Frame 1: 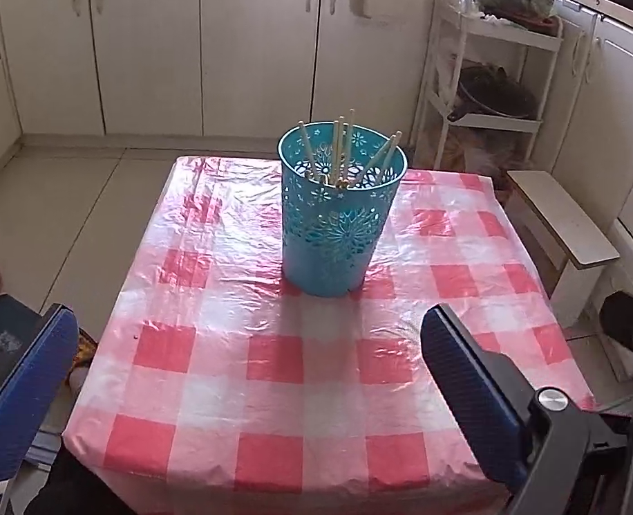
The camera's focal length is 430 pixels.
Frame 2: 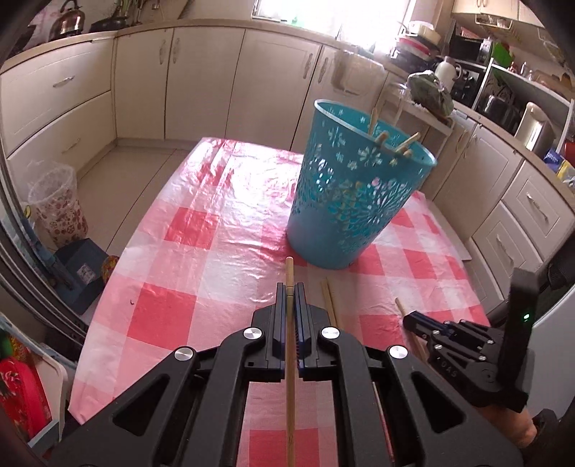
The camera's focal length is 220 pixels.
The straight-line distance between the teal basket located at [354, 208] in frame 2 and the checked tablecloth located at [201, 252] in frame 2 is 16cm.
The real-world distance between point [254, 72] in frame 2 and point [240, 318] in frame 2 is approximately 110cm.
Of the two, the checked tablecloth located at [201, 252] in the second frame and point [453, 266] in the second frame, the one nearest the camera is the checked tablecloth located at [201, 252] in the second frame.
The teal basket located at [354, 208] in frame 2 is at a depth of 18cm.
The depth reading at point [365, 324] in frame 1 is 46cm.
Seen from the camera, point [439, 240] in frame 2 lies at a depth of 36cm.
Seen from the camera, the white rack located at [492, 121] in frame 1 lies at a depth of 118cm.
